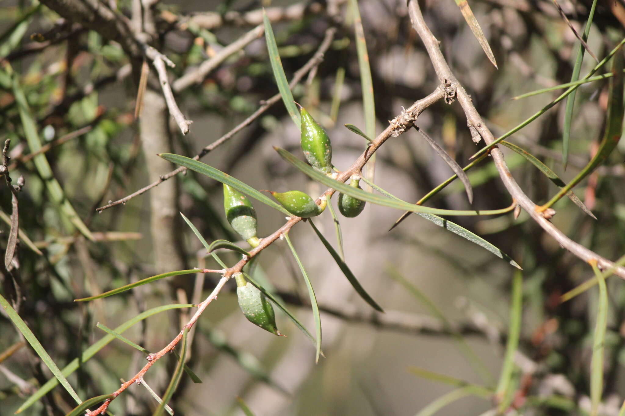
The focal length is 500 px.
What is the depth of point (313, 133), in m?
0.125
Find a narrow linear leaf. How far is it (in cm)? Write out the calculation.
Location: (377, 197)
Endpoints: (276, 149), (512, 209)
Apparent size = √((512 − 276)² + (209 − 149)²) = 244 px
True size ≈ 5.4 cm
Distance = focal length × true size ÷ apparent size = 500 × 5.4 ÷ 244 = 11.1 cm
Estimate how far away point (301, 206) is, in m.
0.116
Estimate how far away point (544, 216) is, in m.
0.115
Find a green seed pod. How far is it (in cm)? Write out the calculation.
Location: (316, 143)
Endpoints: (298, 104), (326, 172)
Apparent size = √((326 − 298)² + (172 − 104)²) = 74 px
True size ≈ 1.9 cm
Distance = focal length × true size ÷ apparent size = 500 × 1.9 ÷ 74 = 12.8 cm
